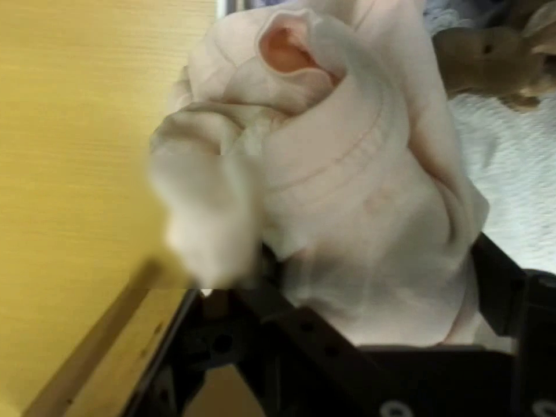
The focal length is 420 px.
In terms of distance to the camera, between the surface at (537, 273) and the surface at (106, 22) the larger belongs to the surface at (106, 22).
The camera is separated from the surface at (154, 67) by 0.462 m.
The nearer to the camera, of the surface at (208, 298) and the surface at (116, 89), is the surface at (208, 298).
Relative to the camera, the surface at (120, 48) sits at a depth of 0.457 m.
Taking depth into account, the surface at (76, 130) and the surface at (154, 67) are 0.127 m apart.
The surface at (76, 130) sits 0.508 m from the camera.
